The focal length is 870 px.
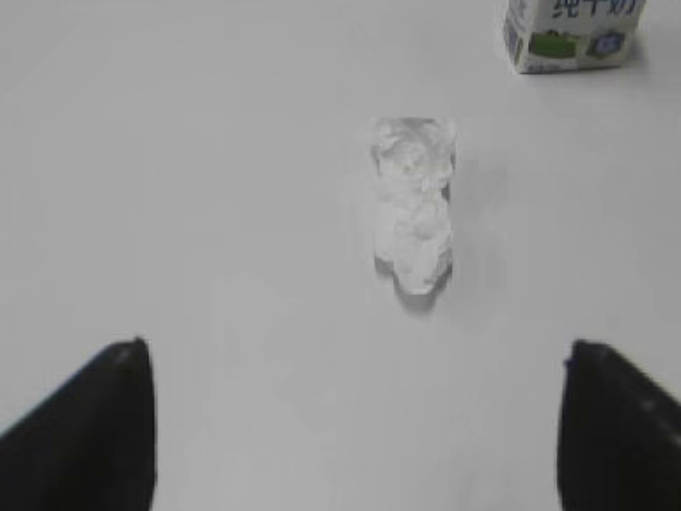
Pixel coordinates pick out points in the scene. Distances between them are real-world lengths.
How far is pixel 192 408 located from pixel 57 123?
0.588 ft

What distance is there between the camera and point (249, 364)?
37.1cm

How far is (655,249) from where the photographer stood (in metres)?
0.411

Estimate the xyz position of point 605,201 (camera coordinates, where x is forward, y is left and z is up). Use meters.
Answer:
(0.427, -0.130, 0.027)

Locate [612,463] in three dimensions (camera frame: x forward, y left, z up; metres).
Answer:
(0.102, -0.031, -0.023)

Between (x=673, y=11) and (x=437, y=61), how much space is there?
0.500 ft

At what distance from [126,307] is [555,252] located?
0.196 m

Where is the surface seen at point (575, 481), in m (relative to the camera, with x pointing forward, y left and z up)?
(0.114, -0.030, -0.028)

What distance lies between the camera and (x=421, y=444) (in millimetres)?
354

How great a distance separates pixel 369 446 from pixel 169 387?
3.35 inches

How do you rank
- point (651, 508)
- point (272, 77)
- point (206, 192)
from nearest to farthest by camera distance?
point (651, 508) < point (206, 192) < point (272, 77)

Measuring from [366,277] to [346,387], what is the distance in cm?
5.5

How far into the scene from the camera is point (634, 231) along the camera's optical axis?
16.40 inches

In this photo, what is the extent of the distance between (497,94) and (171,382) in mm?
233

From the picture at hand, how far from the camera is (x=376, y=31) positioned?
1.634 ft

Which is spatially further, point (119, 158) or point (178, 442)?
point (119, 158)

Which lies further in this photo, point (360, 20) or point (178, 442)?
point (360, 20)

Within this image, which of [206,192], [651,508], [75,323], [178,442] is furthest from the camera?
[206,192]

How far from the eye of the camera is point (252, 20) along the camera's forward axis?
19.70 inches

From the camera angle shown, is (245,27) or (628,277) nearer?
(628,277)

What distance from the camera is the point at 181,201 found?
1.379 ft

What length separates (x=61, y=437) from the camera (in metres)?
0.092

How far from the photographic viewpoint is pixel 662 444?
92 millimetres
